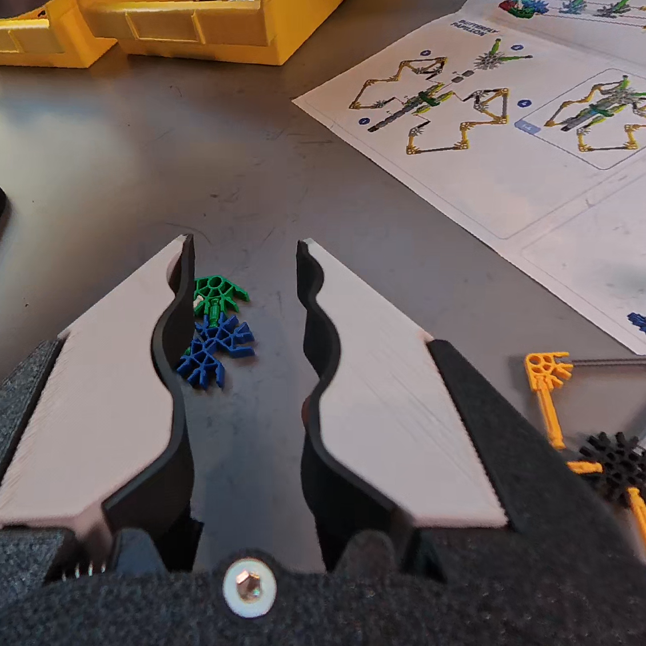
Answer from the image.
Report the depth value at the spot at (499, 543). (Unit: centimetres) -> Approximately 6.7 centimetres.
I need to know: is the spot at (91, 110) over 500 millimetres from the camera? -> No
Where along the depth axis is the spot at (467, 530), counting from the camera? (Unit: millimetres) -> 68 millimetres from the camera.
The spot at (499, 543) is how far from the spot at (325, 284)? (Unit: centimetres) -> About 6.5 centimetres apart.
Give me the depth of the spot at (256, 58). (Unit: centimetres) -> That's 34.3 centimetres.
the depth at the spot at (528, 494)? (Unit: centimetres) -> 7.4 centimetres or so.
